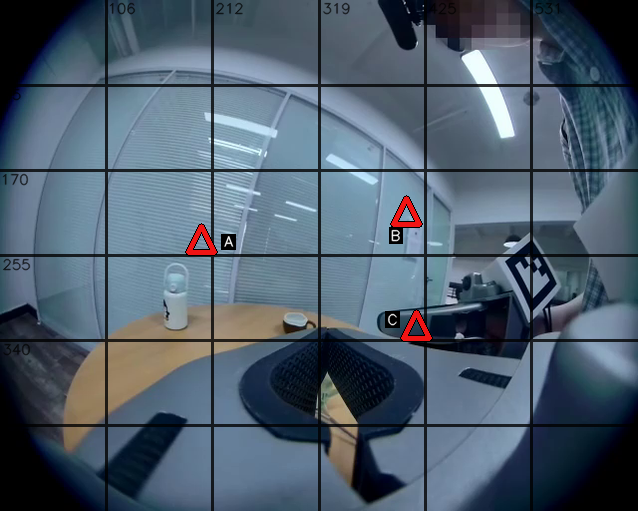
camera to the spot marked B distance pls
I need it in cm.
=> Around 155.2 centimeters.
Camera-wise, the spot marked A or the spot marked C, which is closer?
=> I'd say the spot marked C.
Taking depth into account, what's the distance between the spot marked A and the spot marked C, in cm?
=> 100.2 centimeters
